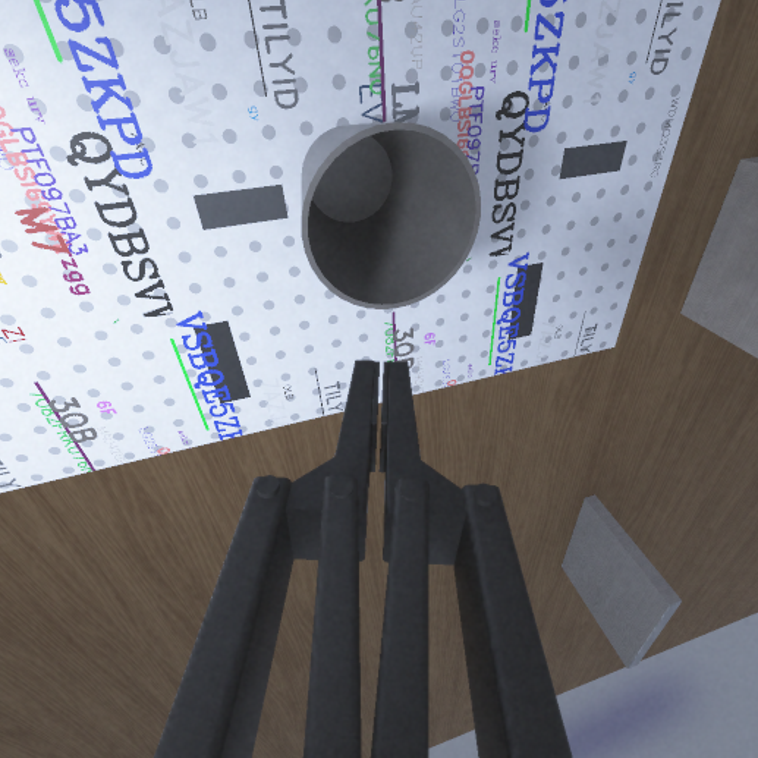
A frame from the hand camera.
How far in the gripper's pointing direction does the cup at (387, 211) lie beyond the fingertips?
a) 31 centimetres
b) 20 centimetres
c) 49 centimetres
b
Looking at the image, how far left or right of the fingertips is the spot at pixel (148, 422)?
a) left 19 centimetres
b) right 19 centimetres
a
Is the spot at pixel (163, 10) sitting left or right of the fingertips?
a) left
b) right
a
